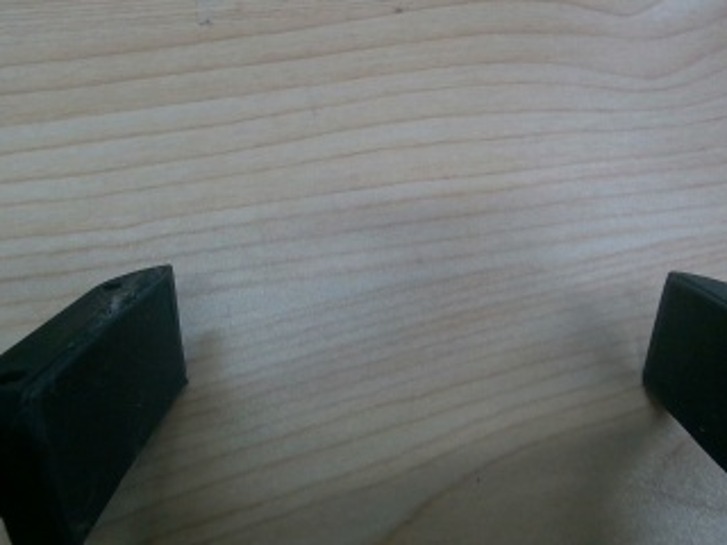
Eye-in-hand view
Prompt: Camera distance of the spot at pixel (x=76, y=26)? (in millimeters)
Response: 137 millimeters

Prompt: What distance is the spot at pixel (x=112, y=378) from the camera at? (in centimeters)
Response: 6.8 centimeters

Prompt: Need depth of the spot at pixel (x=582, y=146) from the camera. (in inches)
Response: 4.7 inches

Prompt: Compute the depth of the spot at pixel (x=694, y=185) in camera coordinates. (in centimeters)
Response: 11.6 centimeters

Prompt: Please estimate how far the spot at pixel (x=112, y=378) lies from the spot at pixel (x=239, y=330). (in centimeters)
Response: 3.4 centimeters

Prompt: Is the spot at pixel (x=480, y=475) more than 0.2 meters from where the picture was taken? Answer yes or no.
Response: No

